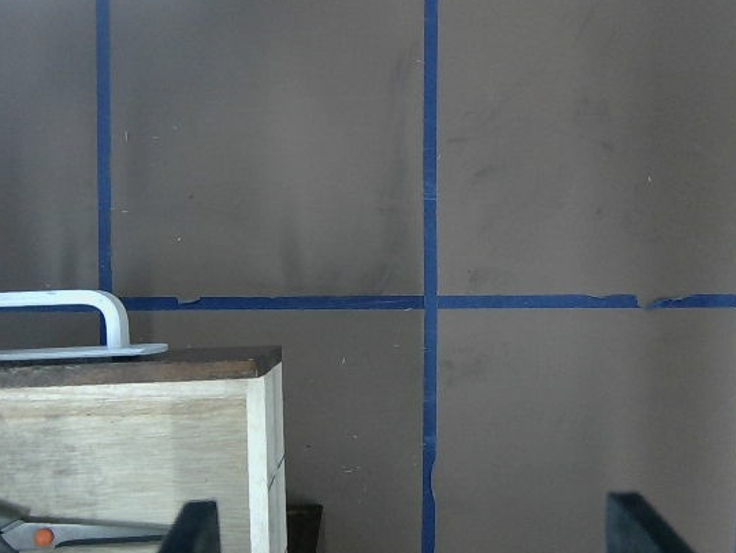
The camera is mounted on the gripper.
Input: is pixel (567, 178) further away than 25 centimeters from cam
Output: yes
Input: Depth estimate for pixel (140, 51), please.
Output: Approximately 46.7 centimeters.
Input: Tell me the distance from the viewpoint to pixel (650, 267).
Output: Maybe 47.4 centimeters.
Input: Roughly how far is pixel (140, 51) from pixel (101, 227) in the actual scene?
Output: Around 13.4 centimeters, point to point.
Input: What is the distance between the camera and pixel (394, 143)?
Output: Close to 47.1 centimeters.
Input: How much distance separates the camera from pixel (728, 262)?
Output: That's 47.4 centimeters.
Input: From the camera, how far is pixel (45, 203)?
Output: Roughly 47.2 centimeters from the viewpoint.
